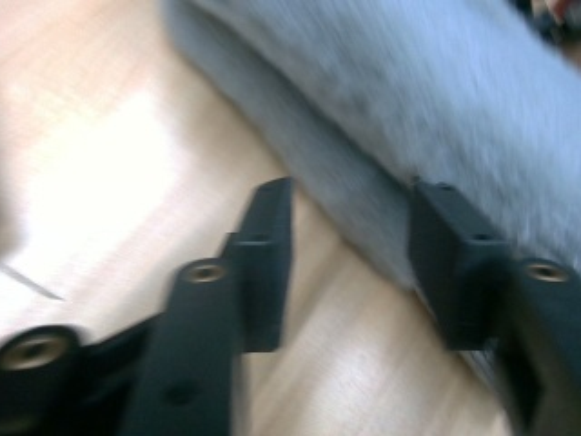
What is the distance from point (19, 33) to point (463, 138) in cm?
17.0

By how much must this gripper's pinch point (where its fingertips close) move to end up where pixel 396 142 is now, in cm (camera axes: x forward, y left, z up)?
(1.5, -1.4, 2.6)

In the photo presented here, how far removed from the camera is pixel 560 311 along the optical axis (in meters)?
0.06

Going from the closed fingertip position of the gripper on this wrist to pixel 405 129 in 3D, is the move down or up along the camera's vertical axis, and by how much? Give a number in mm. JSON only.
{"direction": "up", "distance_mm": 31}

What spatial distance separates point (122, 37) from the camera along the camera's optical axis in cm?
16.9

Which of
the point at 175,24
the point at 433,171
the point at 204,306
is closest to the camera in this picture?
the point at 204,306

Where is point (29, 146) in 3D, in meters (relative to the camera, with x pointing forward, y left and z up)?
(0.145, 0.090, 0.025)

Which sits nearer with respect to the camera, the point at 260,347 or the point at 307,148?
the point at 260,347

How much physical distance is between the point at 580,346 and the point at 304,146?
118mm

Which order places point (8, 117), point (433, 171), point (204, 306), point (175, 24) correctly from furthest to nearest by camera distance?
point (175, 24), point (8, 117), point (433, 171), point (204, 306)

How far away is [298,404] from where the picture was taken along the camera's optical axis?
0.422 ft

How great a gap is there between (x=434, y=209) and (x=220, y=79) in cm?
11.2

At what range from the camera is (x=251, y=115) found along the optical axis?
0.16m

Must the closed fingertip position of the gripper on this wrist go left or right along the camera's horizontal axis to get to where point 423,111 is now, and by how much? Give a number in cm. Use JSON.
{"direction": "right", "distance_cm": 2.4}

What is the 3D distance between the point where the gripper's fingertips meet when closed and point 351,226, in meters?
0.04

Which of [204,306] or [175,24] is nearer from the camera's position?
[204,306]

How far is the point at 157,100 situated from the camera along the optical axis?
0.16m

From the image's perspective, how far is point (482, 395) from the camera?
0.457ft

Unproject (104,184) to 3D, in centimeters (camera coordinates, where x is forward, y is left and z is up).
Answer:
(14.4, 6.5, 1.2)

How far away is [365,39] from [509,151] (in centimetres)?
5.9

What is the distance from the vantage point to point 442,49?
0.13 meters

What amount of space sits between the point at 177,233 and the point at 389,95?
0.09 meters

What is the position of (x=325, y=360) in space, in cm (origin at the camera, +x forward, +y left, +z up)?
(13.5, -1.2, -4.9)

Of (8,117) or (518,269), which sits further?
(8,117)

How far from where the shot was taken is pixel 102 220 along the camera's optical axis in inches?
5.50

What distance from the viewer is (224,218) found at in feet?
0.48

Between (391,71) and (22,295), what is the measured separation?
0.14m
